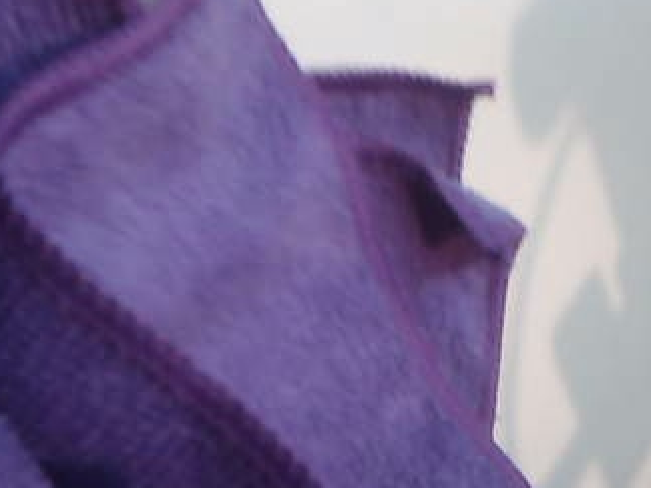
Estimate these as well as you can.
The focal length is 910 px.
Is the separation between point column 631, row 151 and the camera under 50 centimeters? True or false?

true

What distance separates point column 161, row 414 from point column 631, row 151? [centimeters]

about 18.5 centimeters

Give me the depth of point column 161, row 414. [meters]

about 0.139 meters

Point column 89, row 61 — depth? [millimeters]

about 149 millimeters

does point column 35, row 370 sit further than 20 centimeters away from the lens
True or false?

false

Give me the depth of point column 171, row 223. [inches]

about 6.3 inches

